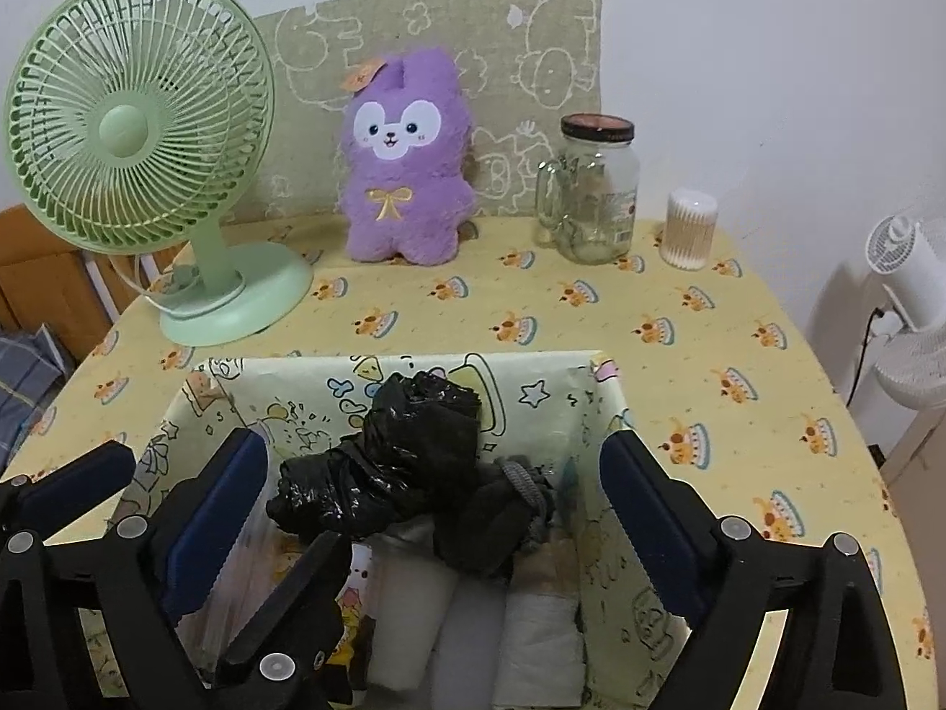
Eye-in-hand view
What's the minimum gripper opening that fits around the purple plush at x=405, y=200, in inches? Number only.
4.6
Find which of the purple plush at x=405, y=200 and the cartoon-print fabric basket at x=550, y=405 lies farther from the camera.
purple plush
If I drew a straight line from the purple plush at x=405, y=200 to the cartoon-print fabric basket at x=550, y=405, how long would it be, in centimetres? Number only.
27.7
